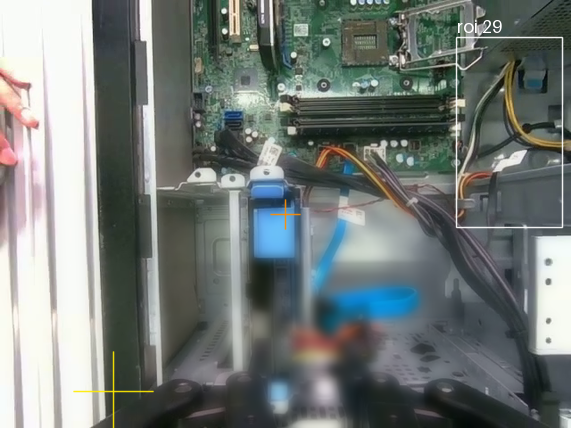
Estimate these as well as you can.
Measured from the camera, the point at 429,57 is 31 cm away.
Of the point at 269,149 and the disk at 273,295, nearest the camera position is the disk at 273,295.
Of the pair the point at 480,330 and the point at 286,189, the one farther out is the point at 480,330.
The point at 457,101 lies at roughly 30 cm from the camera.
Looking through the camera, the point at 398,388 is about 10 cm away.
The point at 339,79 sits 32 cm from the camera.
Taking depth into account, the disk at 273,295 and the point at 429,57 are 25 cm apart.
